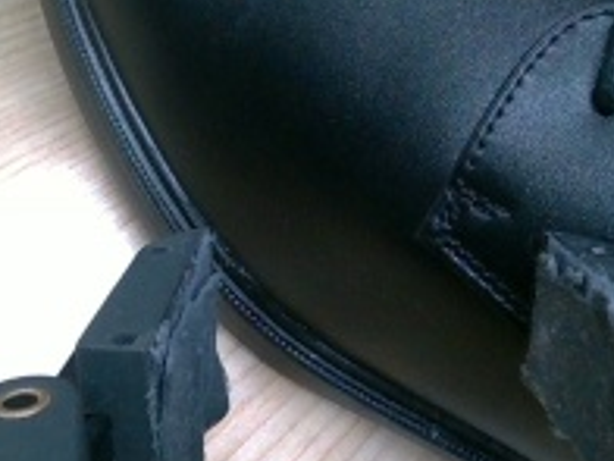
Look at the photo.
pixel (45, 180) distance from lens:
15.4 centimeters.
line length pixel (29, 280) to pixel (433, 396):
8.7 centimeters.
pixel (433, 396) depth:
12.5 centimeters.
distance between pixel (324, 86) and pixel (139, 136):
4.7 centimeters.
